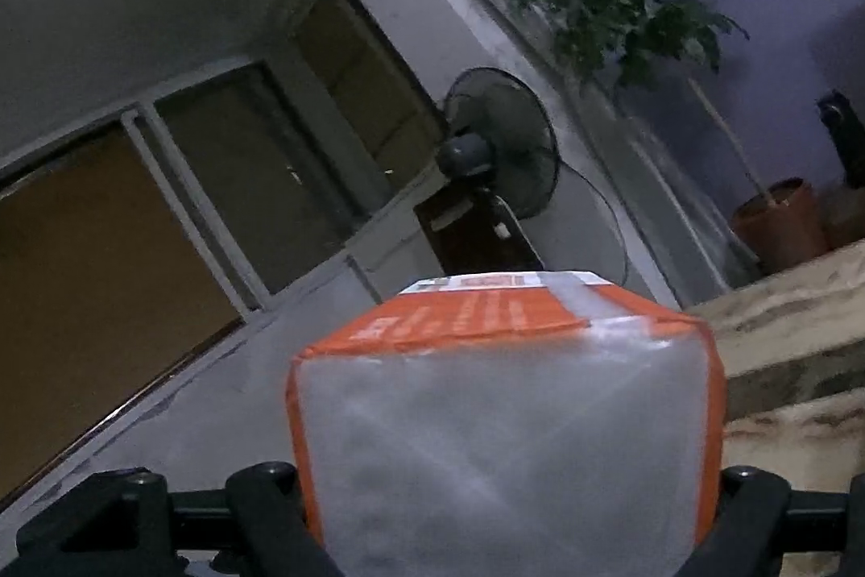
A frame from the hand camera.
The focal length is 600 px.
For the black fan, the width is 0.307 m.
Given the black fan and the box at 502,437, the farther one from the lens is the black fan.
